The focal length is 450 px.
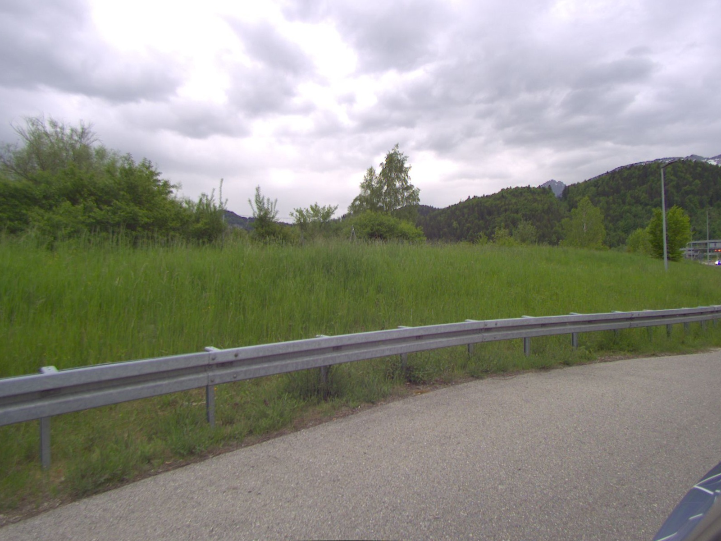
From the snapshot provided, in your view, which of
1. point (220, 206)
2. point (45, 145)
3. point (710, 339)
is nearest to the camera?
point (710, 339)

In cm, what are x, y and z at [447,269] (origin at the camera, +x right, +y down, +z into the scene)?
(235, -2, 1225)

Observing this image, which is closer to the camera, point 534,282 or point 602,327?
point 602,327

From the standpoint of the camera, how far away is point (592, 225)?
60338 mm

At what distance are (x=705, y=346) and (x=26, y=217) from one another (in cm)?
1568

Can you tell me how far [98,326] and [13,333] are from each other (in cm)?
113

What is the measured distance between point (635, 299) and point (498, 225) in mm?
29669

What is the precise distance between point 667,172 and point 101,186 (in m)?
27.0

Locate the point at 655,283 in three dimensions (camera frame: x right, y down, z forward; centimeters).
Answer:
(981, 42, 1515)

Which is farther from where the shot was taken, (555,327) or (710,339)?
(710,339)

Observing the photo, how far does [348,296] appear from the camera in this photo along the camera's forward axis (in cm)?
879

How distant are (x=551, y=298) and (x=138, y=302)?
9.72 meters

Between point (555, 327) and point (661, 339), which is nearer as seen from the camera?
point (555, 327)

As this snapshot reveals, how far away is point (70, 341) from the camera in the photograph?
5482 mm

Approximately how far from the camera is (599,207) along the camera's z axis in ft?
193

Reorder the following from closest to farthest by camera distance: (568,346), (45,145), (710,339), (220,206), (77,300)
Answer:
1. (77,300)
2. (568,346)
3. (710,339)
4. (45,145)
5. (220,206)

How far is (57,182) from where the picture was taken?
39.5 ft

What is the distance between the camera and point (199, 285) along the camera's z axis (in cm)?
728

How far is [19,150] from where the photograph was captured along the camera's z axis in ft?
40.1

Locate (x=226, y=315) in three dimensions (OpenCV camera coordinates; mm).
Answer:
(-2223, 715, 7353)

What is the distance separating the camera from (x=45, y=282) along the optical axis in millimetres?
6338

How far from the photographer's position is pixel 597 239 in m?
58.8

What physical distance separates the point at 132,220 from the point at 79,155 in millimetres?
2907
